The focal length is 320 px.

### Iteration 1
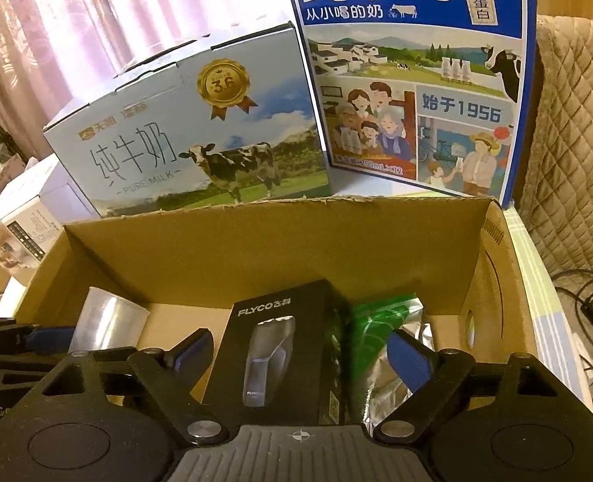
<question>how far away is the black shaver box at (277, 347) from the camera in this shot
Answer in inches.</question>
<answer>Around 8 inches.</answer>
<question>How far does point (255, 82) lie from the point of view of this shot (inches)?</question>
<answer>Around 10 inches.</answer>

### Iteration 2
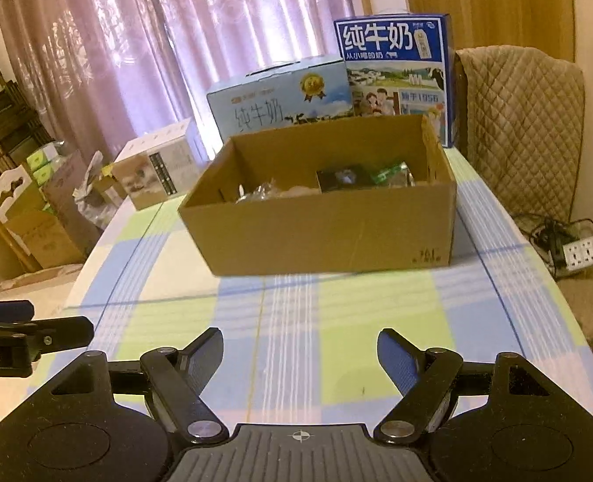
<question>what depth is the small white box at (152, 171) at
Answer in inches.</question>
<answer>Around 26 inches.</answer>
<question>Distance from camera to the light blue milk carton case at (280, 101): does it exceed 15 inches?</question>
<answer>Yes.</answer>
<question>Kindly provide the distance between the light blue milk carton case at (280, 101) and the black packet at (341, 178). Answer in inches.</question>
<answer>Around 9 inches.</answer>
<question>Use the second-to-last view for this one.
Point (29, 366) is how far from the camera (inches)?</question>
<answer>Around 4 inches.</answer>
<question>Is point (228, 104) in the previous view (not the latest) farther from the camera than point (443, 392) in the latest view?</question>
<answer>Yes.</answer>
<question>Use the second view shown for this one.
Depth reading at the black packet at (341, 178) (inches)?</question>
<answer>Around 19 inches.</answer>
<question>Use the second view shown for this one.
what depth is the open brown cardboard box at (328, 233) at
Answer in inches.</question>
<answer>Around 15 inches.</answer>
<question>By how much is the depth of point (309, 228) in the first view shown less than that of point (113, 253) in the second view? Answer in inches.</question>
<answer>16 inches.</answer>
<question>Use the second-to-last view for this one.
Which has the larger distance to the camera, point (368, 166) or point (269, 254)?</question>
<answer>Point (368, 166).</answer>
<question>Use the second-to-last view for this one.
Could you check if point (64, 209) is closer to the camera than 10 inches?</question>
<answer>No.</answer>
